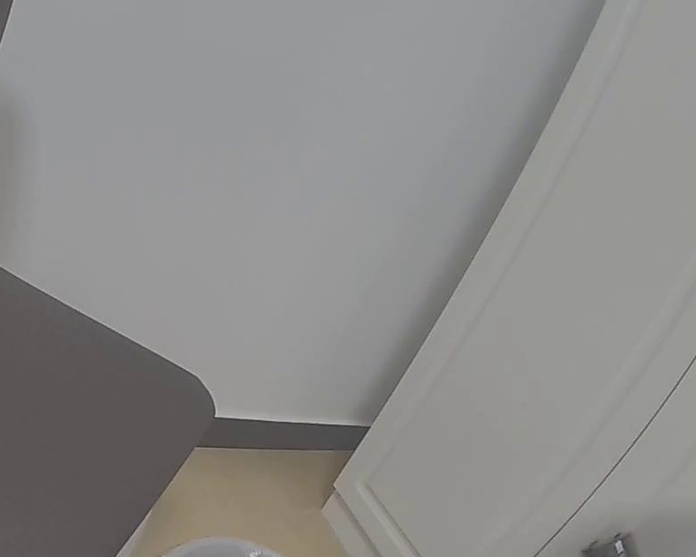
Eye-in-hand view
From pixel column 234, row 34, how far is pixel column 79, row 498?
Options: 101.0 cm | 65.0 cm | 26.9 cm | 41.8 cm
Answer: 65.0 cm
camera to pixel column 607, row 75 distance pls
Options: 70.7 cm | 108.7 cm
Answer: 70.7 cm
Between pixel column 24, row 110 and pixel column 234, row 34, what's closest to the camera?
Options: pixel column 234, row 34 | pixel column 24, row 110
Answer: pixel column 24, row 110
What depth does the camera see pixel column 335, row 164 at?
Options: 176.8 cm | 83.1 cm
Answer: 83.1 cm
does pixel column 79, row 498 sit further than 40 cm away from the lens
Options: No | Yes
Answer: No
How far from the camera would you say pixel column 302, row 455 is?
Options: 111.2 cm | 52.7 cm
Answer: 111.2 cm
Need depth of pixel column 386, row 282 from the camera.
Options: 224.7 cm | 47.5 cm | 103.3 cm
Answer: 103.3 cm
